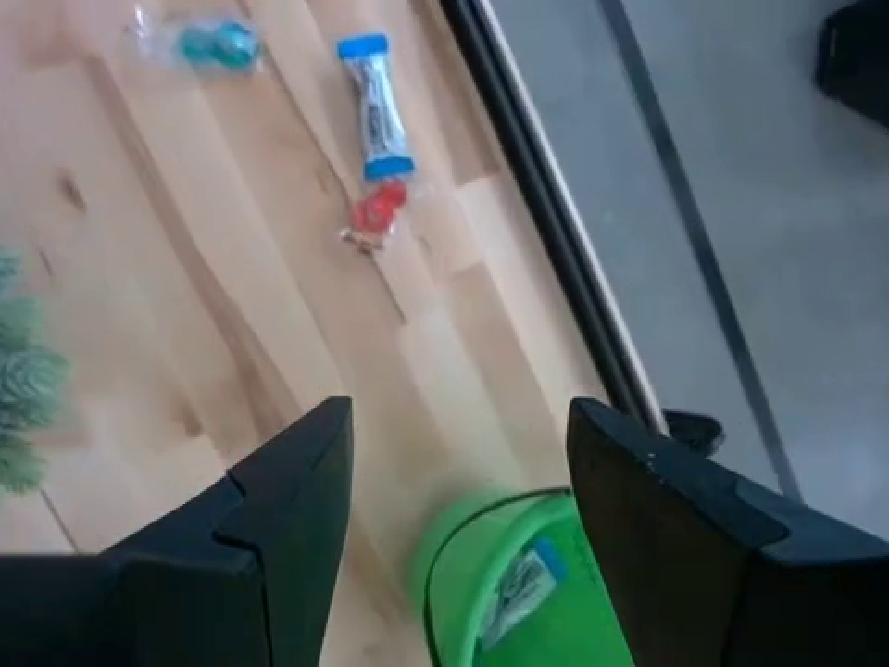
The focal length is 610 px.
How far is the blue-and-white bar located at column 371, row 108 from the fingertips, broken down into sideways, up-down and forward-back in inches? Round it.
2 to the left, 2 up and 12 forward
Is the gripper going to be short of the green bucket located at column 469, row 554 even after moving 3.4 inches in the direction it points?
Yes
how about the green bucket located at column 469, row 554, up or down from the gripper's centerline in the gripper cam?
down
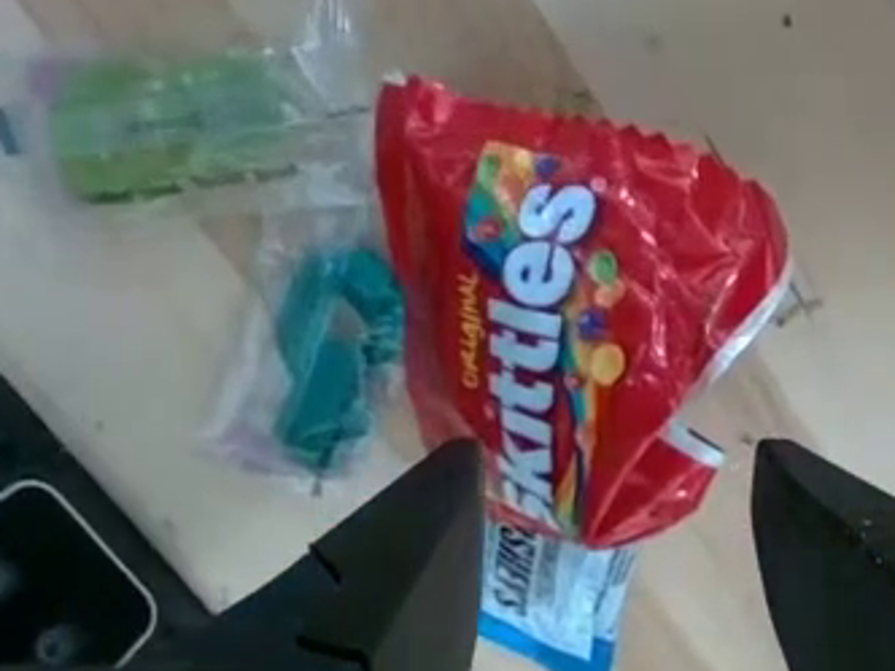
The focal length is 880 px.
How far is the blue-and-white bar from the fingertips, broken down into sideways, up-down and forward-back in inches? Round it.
0 to the left, 2 down and 1 forward
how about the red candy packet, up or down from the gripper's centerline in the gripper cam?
up
